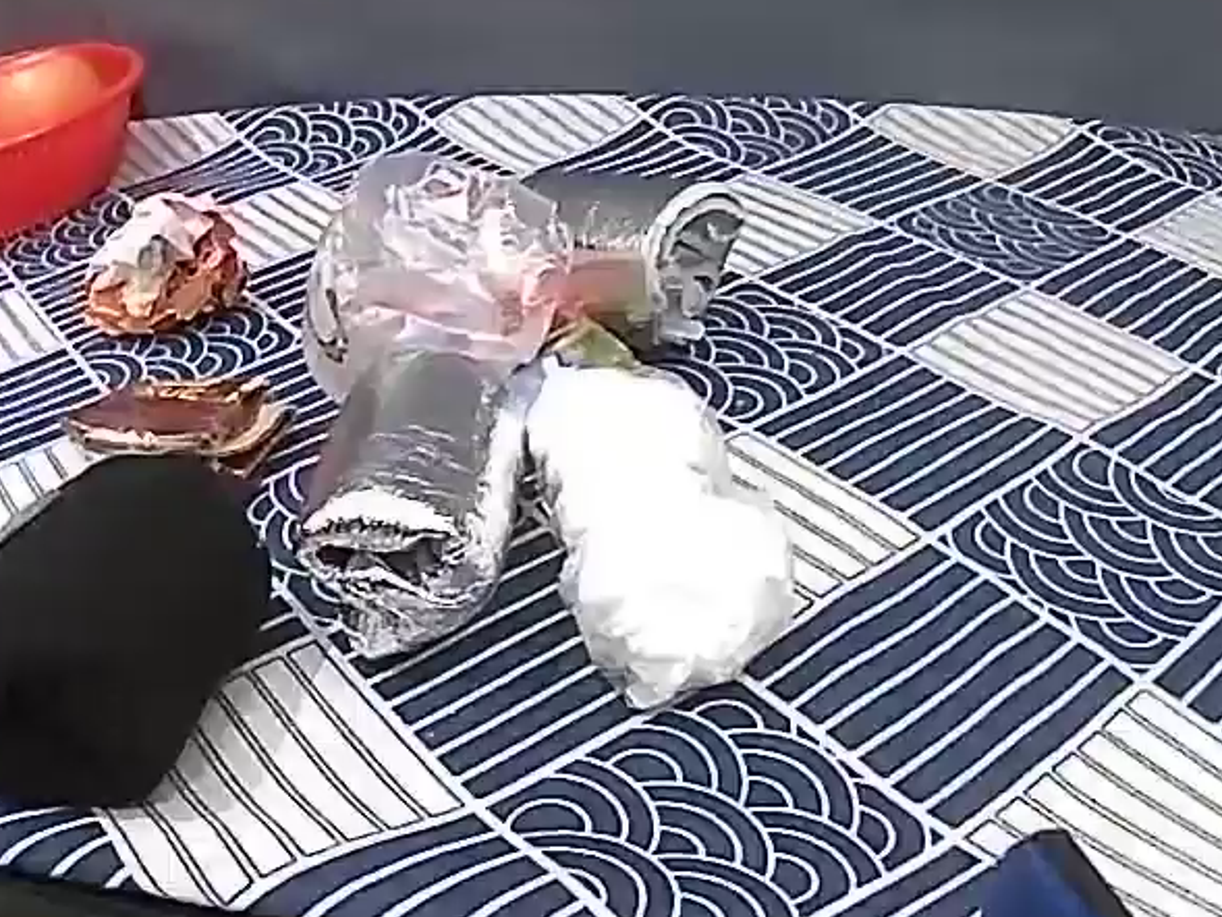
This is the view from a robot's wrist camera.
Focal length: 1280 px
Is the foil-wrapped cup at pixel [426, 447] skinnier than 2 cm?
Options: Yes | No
No
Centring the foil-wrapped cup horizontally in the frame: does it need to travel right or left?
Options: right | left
right
